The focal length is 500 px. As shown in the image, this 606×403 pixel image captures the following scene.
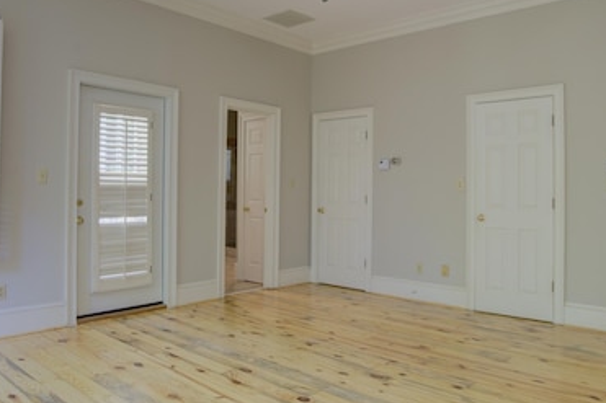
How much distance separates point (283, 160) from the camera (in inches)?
243

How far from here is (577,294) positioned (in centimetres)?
456

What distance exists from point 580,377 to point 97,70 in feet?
14.6

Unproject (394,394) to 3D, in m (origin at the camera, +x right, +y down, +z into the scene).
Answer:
(0.54, 1.14, 3.00)

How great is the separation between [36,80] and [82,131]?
555 mm

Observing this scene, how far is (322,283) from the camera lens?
644 centimetres

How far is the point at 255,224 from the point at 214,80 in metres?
1.95

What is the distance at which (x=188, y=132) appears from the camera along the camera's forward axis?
5.13m

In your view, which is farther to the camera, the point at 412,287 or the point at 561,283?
the point at 412,287

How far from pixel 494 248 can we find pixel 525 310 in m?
0.64

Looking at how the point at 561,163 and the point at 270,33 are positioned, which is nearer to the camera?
the point at 561,163

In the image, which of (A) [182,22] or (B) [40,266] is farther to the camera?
(A) [182,22]

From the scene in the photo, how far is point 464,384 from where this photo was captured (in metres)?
3.18

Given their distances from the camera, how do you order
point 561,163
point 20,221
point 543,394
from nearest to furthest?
point 543,394
point 20,221
point 561,163

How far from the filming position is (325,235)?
21.1 ft

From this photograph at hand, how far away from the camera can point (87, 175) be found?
436 cm

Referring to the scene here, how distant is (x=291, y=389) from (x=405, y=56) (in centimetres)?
402

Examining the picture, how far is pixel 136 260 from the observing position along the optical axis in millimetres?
4748

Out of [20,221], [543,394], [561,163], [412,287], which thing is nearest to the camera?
[543,394]

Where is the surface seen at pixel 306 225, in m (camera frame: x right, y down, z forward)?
(0.03, 0.31, 6.49)

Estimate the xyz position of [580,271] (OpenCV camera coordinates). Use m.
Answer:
(2.47, 0.62, 4.54)

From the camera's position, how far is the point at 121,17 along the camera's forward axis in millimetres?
4523

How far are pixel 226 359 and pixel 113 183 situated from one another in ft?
6.71
